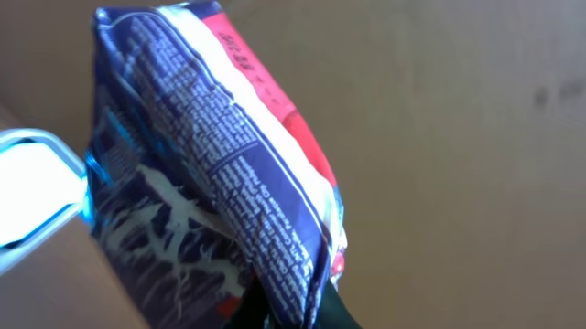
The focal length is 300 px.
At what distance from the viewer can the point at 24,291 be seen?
285 mm

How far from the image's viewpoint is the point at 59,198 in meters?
0.269

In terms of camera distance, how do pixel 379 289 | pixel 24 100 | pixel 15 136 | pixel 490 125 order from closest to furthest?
pixel 15 136, pixel 490 125, pixel 24 100, pixel 379 289

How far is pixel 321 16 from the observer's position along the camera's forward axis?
0.263 m

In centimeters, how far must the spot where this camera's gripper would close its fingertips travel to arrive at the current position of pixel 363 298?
39.2

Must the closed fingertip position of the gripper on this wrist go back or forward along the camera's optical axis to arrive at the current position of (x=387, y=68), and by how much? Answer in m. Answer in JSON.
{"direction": "forward", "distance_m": 0.182}

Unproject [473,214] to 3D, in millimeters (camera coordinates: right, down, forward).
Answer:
(211, 59, 338)

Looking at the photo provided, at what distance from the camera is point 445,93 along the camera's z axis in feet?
0.920

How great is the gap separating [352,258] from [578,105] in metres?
0.285

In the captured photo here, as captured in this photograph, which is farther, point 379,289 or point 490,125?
point 379,289

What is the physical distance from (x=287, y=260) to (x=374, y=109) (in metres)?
0.254

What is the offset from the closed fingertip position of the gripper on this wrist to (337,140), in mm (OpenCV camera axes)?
(50, -59, 224)

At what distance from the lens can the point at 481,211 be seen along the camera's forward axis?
1.102ft

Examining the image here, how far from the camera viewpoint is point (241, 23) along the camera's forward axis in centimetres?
27.5

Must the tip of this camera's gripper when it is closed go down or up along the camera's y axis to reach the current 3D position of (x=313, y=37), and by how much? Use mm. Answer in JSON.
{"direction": "up", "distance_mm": 150}

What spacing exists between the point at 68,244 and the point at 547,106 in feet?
1.693

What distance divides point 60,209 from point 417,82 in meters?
0.350

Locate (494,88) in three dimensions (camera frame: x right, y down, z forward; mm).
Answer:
(189, -69, 272)

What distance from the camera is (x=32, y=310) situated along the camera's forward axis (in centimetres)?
28.6

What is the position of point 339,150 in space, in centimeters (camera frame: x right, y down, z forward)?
(5.3, -1.4, 32.4)

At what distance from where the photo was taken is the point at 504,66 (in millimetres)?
262

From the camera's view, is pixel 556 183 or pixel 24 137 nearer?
pixel 24 137

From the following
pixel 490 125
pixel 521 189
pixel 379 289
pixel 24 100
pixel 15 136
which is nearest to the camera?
pixel 15 136

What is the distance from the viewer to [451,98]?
281mm

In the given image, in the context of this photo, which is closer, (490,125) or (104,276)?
(490,125)

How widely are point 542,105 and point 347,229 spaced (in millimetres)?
237

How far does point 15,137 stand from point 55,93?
110 mm
